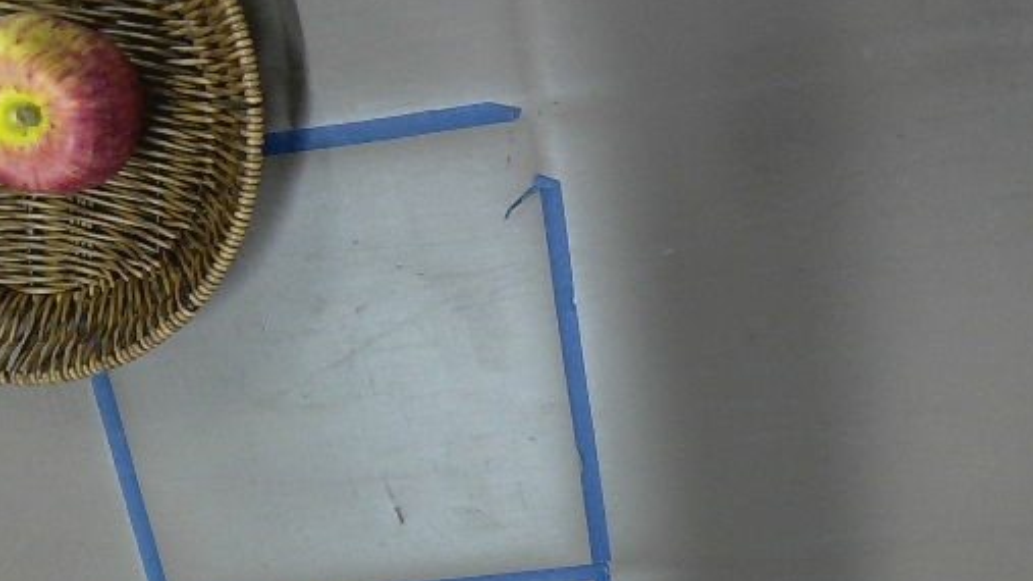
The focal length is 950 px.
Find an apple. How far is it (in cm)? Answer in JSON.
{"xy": [47, 90], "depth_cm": 37.2}
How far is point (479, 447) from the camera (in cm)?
48.2
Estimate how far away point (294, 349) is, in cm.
46.9
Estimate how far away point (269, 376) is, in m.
0.474
